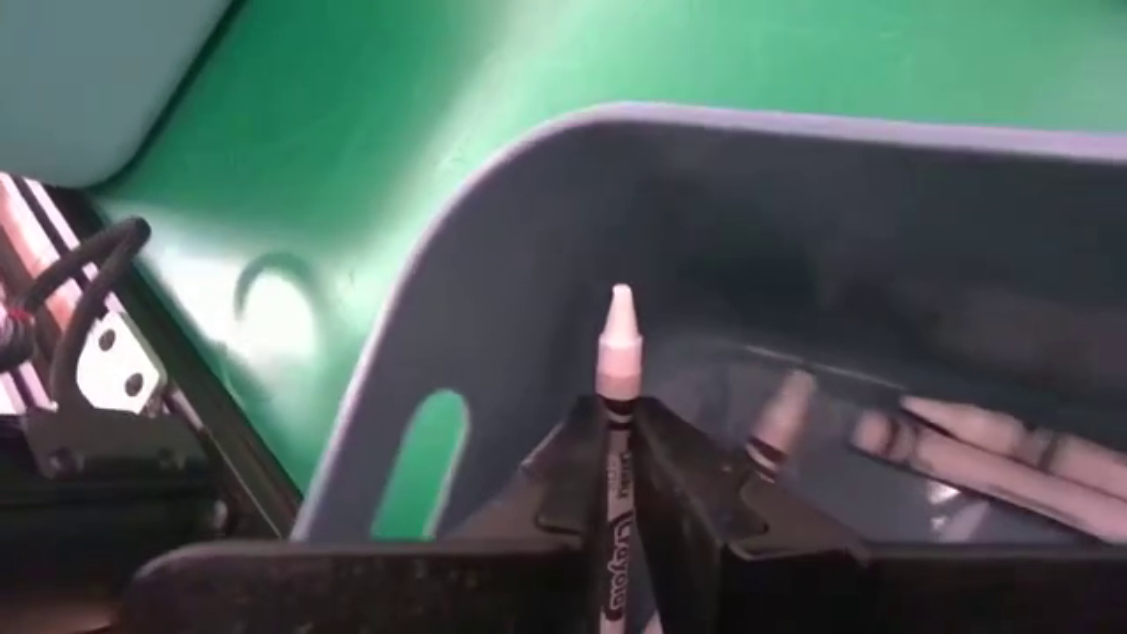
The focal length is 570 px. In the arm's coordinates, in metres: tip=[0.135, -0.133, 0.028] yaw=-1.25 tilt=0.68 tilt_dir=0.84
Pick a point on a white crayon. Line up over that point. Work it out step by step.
White crayon: at (898, 441)
Spot straight below the gripper: (670, 431)
Offset right in the image ≈ 0.053 m
Offset up in the image ≈ -0.003 m
Image right, in the arm's axes = (cos(yaw), sin(yaw)) = (cos(-1.25), sin(-1.25)) = (0.315, -0.949)
Image up, in the arm's axes = (-sin(yaw), cos(yaw)) = (0.949, 0.315)
Move = offset right × image right + offset up × image up = 0.053 × (0.315, -0.949) + (-0.003) × (0.949, 0.315) = (0.014, -0.051) m
New position = tip + move = (0.135, -0.133) + (0.014, -0.051) = (0.149, -0.184) m
Distance to move = √(0.014² + (-0.051)²) = 0.053 m
Already lined up (within 0.02 m)? 0.053 ≥ 0.02, so no
